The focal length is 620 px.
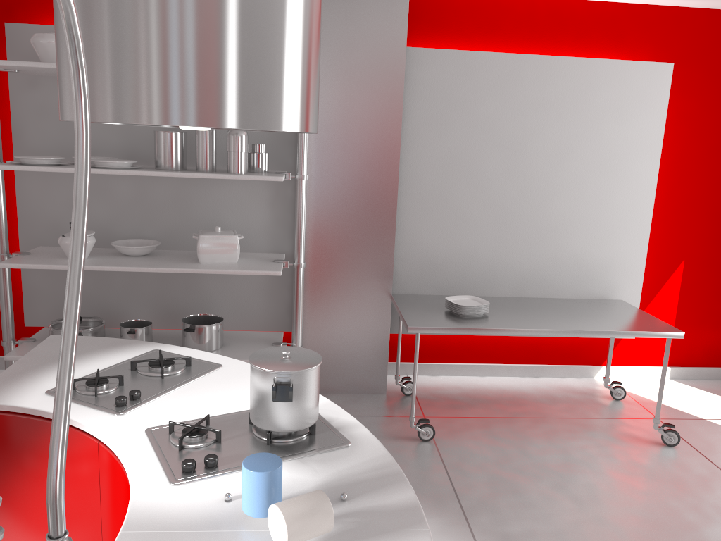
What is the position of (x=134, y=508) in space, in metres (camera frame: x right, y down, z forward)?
(-0.46, 0.49, 1.28)

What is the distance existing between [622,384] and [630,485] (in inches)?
58.7

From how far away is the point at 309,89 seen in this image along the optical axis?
5.01 ft

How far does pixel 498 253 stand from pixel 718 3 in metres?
2.12

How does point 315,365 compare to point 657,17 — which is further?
point 657,17

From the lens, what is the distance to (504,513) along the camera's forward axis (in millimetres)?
2859

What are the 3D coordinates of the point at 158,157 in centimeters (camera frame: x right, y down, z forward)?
(-108, -61, 335)

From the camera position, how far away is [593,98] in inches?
154

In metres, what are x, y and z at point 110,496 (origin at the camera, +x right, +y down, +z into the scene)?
(-0.64, 0.58, 1.59)

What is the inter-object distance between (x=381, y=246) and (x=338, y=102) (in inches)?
36.0

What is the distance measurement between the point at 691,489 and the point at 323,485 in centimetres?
254

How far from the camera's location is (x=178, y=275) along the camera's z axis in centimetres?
393

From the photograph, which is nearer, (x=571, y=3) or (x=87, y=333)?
(x=87, y=333)

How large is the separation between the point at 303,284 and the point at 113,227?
4.08 ft

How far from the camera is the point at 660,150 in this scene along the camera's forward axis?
4.01 meters

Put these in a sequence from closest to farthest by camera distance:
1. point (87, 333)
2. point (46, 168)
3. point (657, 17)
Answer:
point (46, 168) < point (87, 333) < point (657, 17)

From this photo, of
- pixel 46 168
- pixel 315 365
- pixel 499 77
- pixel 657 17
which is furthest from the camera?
pixel 657 17

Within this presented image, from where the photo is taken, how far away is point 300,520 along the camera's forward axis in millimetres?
1127

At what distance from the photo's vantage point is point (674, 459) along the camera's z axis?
344 centimetres

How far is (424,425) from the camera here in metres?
3.49

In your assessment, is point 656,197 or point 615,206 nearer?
point 615,206

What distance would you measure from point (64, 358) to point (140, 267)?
2.98 metres

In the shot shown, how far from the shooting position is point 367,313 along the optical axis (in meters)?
4.01
